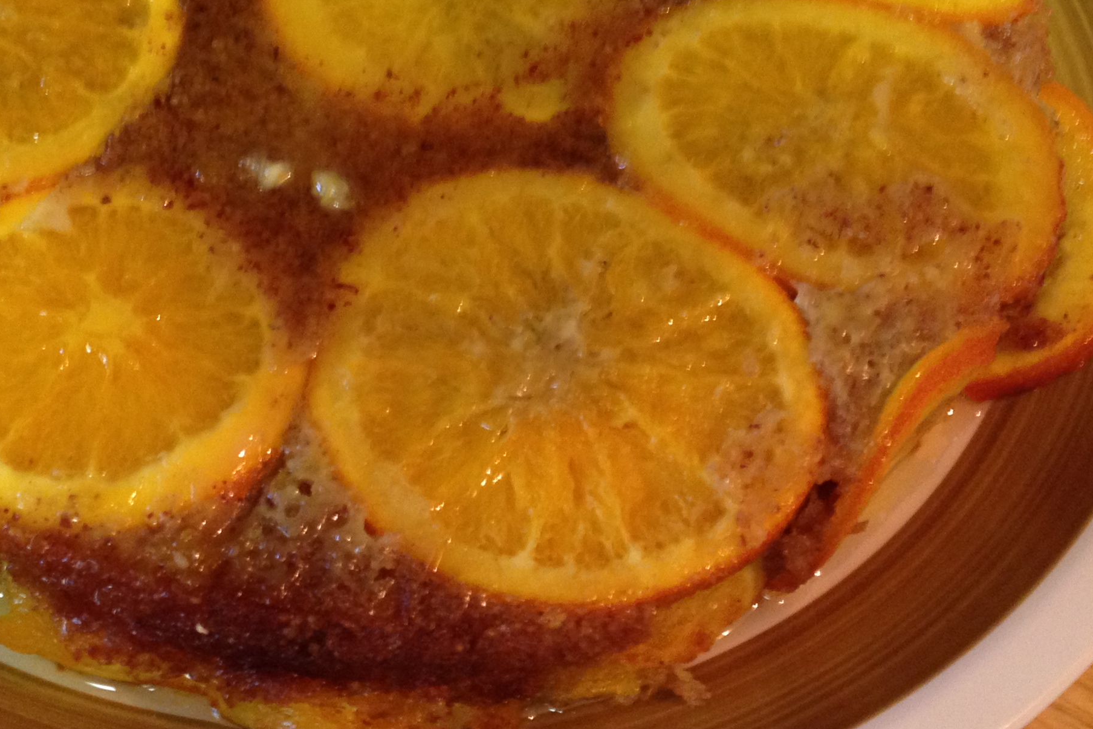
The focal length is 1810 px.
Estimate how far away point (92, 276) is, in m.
0.264
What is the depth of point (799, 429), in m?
0.263
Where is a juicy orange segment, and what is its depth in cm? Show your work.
Location: (565, 392)
Endpoints: (337, 317), (810, 471)
Apparent size = sqrt((810 - 337)**2 + (471 - 317)**2) = 497 px
True size ~ 7.2 cm
Distance from the camera = focal length * true size / apparent size = 1810 * 7.2 / 497 = 26.2 cm
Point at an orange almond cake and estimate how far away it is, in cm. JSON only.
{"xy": [390, 173], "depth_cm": 28.0}
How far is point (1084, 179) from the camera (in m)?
0.297
